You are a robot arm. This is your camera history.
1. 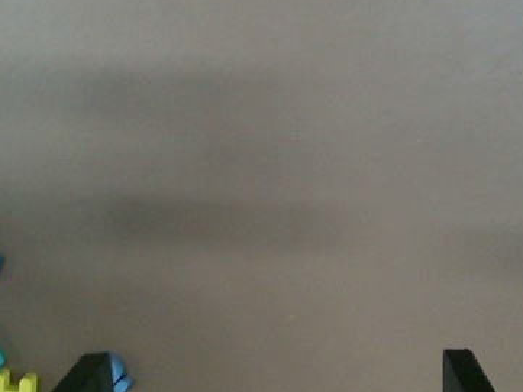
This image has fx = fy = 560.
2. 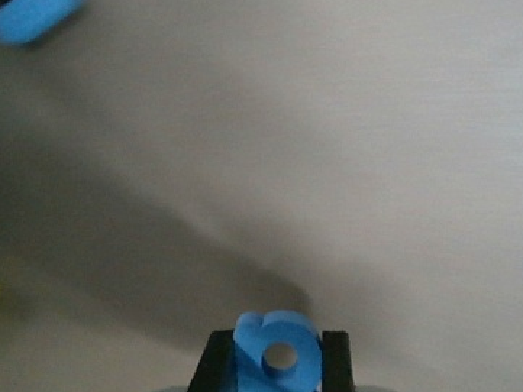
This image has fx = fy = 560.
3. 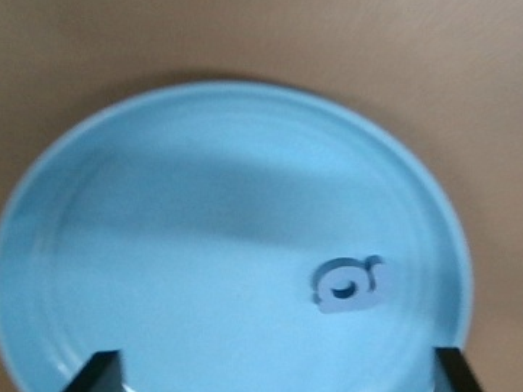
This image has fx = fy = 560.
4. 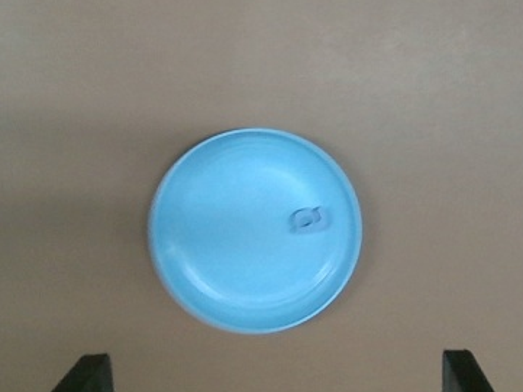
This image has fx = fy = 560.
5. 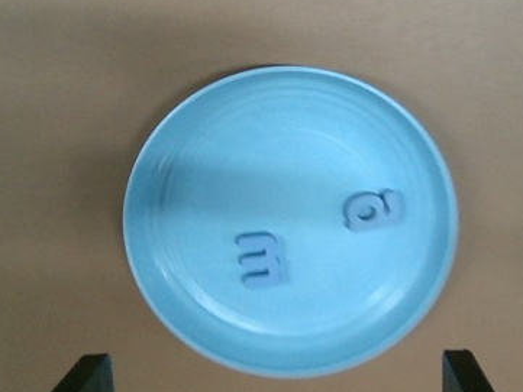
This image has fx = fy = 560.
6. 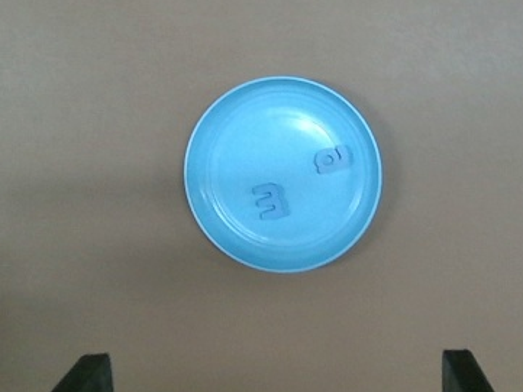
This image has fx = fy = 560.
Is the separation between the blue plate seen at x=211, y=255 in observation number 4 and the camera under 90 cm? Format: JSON {"value": true}
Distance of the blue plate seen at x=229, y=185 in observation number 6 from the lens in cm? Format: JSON {"value_cm": 58.5}
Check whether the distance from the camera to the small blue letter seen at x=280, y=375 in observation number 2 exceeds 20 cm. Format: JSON {"value": false}
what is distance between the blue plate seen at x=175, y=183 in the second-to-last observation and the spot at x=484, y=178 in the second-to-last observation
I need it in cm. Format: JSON {"value_cm": 19.1}
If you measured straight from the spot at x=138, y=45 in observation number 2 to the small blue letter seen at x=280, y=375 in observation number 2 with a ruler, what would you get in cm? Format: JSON {"value_cm": 10.1}
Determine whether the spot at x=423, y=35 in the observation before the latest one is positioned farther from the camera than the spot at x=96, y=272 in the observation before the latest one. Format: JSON {"value": false}
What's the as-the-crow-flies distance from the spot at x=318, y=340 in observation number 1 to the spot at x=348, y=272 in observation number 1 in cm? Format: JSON {"value_cm": 5.4}
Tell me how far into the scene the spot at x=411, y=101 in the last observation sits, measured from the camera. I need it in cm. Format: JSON {"value_cm": 54.8}
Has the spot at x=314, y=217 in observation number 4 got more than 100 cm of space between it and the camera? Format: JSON {"value": false}
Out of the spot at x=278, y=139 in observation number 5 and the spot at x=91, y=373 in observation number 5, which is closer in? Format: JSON {"value": "spot at x=91, y=373 in observation number 5"}
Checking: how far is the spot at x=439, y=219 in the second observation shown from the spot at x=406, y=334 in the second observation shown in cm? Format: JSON {"value_cm": 3.9}
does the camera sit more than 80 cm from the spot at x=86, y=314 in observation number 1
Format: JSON {"value": false}
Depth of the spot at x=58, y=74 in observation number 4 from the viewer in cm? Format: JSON {"value_cm": 54.6}
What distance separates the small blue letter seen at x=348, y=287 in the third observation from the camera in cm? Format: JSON {"value_cm": 25.6}
